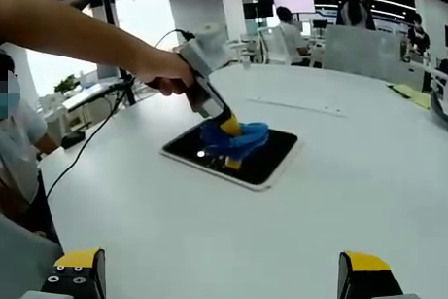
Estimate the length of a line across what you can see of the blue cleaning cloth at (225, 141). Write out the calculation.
Actual size ~ 11.0 cm
Opposite edges: (203, 141), (265, 142)
Size in pixels = sqrt((265 - 203)**2 + (142 - 141)**2) = 62 px
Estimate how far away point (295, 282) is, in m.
0.155
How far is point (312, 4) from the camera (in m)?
2.035
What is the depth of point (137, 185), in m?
0.330
